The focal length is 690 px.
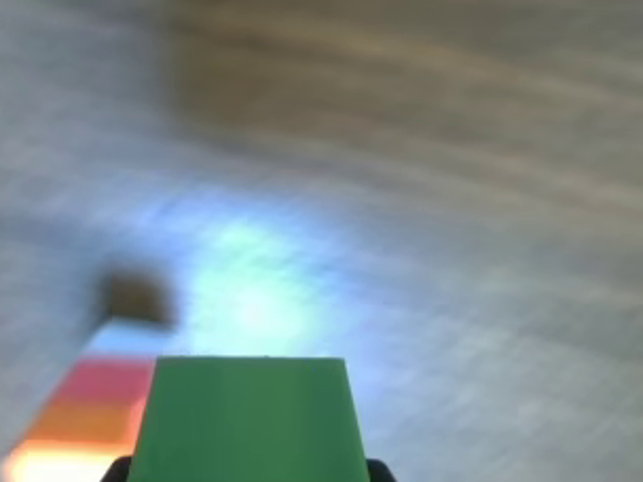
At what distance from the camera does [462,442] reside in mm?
244

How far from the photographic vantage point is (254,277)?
224mm

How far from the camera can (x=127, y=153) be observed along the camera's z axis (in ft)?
0.695

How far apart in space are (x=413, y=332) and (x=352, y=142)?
66mm

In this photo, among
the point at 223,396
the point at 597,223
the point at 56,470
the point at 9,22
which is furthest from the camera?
the point at 597,223

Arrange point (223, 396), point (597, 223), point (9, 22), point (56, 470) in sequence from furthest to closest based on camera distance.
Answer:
point (597, 223) → point (9, 22) → point (56, 470) → point (223, 396)

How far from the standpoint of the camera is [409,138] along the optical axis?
216 millimetres

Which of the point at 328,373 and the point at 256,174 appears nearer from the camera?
the point at 328,373

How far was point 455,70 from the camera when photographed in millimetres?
213

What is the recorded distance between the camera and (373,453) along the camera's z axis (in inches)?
9.56

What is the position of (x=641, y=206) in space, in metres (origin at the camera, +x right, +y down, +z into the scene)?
(0.098, -0.010, 0.227)

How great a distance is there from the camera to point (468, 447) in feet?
0.802

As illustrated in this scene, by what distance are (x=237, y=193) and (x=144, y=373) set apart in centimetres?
6.3

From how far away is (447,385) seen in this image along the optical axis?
23.8 centimetres

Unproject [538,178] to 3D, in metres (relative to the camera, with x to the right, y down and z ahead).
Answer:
(0.065, -0.019, 0.222)

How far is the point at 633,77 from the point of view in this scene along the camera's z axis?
0.714 feet

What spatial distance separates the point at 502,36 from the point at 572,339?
0.099m

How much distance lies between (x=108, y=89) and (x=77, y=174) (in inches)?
1.11

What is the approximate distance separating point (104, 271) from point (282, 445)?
0.155 meters

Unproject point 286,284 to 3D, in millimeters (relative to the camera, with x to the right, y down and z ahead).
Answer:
(-12, 14, 226)

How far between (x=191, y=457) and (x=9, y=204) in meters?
0.164

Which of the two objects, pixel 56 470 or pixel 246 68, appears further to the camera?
pixel 246 68
